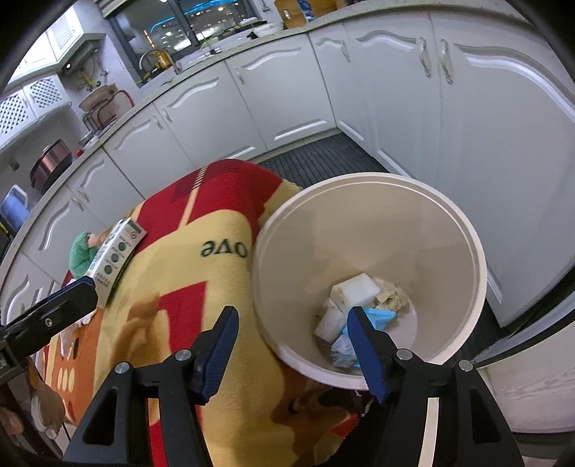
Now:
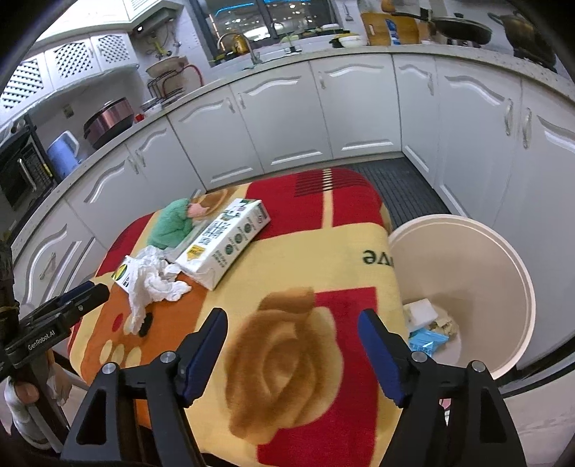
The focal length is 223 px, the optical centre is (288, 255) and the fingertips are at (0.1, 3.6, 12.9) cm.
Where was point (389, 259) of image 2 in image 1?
[231, 246]
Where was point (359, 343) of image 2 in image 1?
[184, 342]
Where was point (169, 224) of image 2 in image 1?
[77, 257]
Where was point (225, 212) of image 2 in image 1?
[109, 236]
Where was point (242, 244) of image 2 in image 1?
[120, 262]
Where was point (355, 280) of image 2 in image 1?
[190, 276]
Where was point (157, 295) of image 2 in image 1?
[77, 321]
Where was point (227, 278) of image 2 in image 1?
[113, 295]
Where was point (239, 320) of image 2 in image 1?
[116, 332]
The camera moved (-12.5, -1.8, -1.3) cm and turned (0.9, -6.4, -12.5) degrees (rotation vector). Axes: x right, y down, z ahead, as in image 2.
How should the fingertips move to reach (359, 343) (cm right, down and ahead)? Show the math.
Same point in image 1: (184, 342)
Lens distortion: too large to triangulate
Depth by eye ≈ 15.7 cm
Right of the camera ≈ 5.5 cm
Down from the camera ≈ 6.8 cm
From the fingertips = (right, down, depth) - fingertips = (5.5, 6.8, 15.7) - (0.1, 3.6, 12.9) = (5.4, 3.2, 2.8) cm
If I closed now, would that point be between the fingertips? no
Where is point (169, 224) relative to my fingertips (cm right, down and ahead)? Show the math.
Same point in image 1: (77, 257)
Lens distortion: too large to triangulate
Depth by eye ≈ 26.4 cm
Right of the camera ≈ -15.8 cm
Down from the camera ≈ -4.1 cm
From the fingertips = (right, down, depth) - fingertips = (-15.8, -4.1, 26.4) - (0.1, 3.6, 12.9) = (-15.9, -7.7, 13.5) cm
If I closed now, would that point be between the fingertips? no
